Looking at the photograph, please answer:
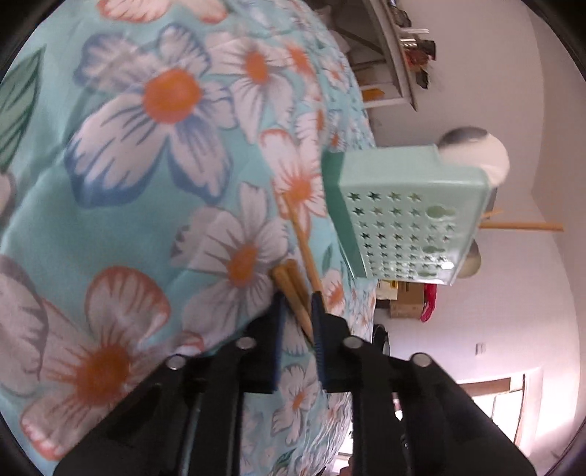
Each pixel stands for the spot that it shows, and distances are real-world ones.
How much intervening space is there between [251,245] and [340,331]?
0.166ft

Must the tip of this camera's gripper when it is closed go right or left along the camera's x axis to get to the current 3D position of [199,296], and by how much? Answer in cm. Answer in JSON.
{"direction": "left", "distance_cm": 2.9}

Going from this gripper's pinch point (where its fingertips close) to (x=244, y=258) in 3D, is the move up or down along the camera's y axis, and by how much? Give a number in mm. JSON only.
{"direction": "up", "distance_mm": 30}

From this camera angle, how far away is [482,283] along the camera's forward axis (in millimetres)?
1510

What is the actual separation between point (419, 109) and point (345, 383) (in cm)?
244.6

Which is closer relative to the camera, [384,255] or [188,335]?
[188,335]

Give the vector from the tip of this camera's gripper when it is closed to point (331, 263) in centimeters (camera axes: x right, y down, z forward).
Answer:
(3.0, -2.2, 4.2)

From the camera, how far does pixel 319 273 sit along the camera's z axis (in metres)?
0.157

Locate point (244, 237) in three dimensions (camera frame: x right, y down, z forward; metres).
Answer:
(-0.018, -0.003, 0.082)

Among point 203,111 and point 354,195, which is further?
point 354,195

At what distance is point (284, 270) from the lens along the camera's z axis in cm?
10.6

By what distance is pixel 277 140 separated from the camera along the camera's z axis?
101mm

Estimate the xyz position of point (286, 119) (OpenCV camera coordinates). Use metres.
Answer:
(-0.003, -0.067, 0.105)

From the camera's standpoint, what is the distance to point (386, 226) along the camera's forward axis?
0.187 m

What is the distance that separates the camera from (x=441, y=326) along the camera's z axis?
152.1cm

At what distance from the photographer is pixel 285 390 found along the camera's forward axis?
11.1 centimetres

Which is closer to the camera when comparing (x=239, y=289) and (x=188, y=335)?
(x=188, y=335)

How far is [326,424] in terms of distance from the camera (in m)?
0.182

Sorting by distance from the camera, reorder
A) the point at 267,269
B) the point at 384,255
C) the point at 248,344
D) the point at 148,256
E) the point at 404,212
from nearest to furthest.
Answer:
1. the point at 148,256
2. the point at 248,344
3. the point at 267,269
4. the point at 404,212
5. the point at 384,255

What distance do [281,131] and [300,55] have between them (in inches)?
3.39

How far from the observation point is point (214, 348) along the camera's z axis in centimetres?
6.9

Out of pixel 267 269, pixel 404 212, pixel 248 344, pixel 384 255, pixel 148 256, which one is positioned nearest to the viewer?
pixel 148 256

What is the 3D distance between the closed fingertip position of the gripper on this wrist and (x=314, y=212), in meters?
0.058

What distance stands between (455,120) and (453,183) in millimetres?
2460

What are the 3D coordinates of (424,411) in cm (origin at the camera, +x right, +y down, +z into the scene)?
(3.8, 4.8, 4.3)

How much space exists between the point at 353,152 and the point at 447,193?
0.087 meters

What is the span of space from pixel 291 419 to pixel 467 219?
0.642ft
